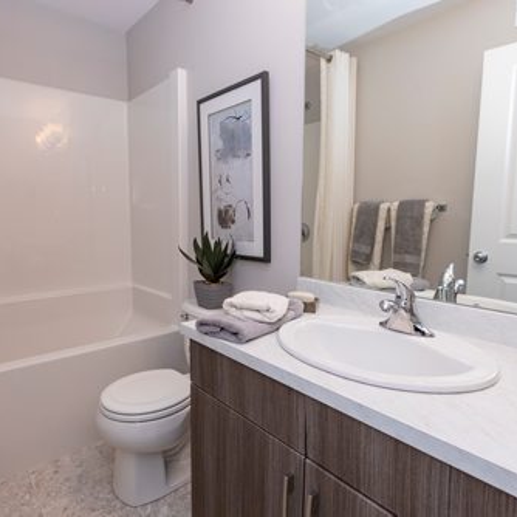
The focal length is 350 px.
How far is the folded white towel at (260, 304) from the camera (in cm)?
104.0
